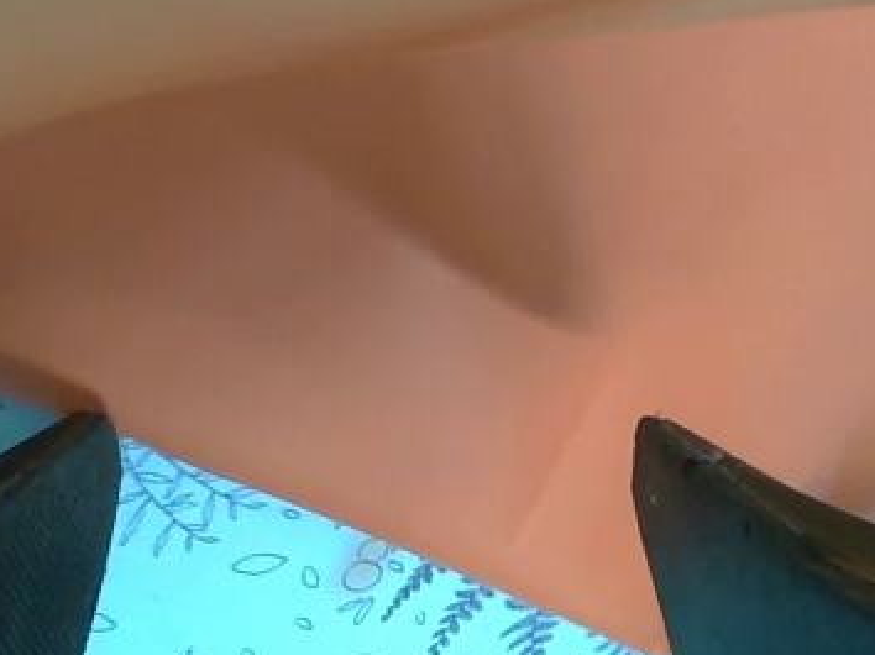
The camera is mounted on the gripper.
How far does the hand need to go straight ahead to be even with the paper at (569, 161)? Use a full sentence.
Looking down the gripper's axis, the fingertips are behind the paper at (569, 161) by 5cm.
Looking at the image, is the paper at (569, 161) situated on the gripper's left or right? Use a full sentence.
In this image, the paper at (569, 161) sits on the gripper's right.
